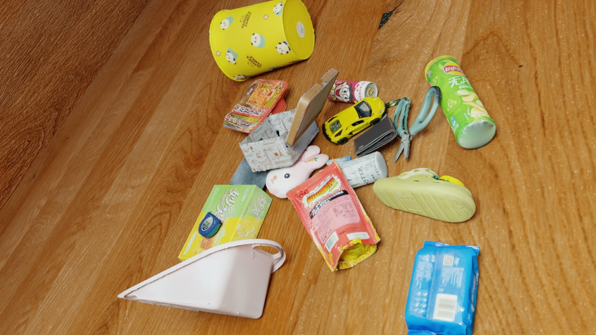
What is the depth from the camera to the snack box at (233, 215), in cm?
101.2
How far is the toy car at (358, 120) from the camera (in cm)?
98.5
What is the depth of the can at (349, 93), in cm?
105.4
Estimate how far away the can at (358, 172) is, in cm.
88.9
